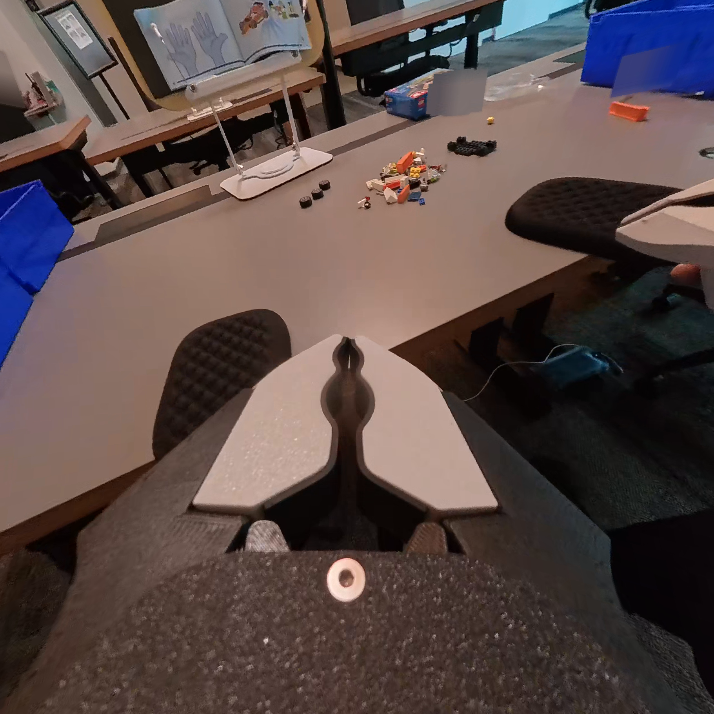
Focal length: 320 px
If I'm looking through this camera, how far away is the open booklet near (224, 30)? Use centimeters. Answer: 53 centimeters or so.
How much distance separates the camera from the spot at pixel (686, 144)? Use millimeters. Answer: The spot at pixel (686, 144) sits about 440 millimeters away.
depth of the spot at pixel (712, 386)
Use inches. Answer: Roughly 37 inches from the viewpoint.
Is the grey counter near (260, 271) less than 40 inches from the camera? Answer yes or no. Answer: Yes.
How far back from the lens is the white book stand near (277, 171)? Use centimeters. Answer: I'd say 68 centimeters.
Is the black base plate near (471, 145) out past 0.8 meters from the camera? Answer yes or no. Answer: No.
